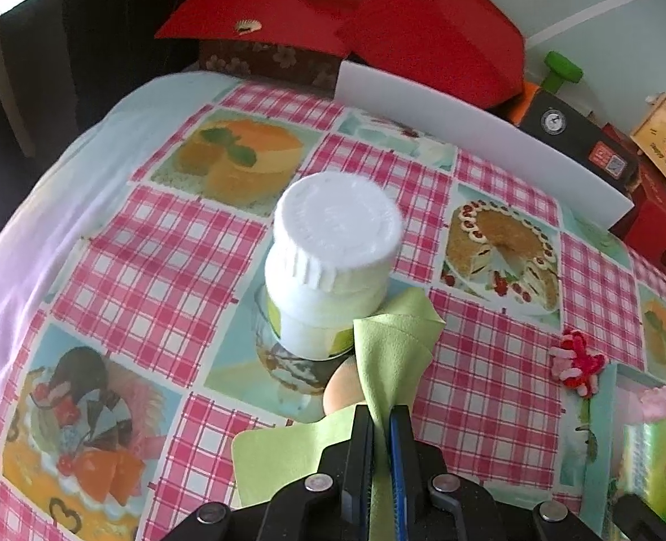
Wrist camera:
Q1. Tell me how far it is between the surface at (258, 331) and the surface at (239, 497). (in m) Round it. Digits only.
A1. 0.10

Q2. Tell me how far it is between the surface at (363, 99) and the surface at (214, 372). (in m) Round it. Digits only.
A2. 0.34

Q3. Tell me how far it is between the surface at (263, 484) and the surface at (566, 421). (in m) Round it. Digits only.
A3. 0.21

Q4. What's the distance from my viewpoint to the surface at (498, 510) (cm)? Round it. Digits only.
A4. 5

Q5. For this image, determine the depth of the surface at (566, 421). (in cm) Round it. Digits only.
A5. 19

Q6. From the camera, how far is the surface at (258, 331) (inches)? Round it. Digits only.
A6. 8

